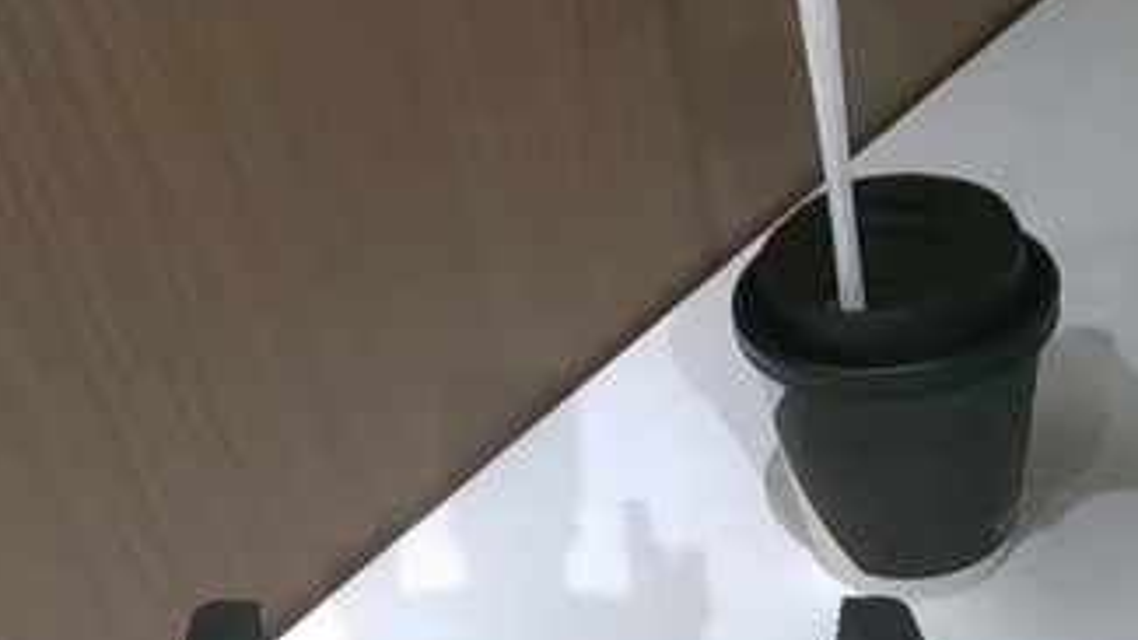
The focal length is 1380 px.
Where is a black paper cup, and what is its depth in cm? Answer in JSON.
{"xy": [905, 410], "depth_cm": 36.4}
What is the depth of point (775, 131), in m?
0.610
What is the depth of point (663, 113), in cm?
55.3
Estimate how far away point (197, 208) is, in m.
0.410
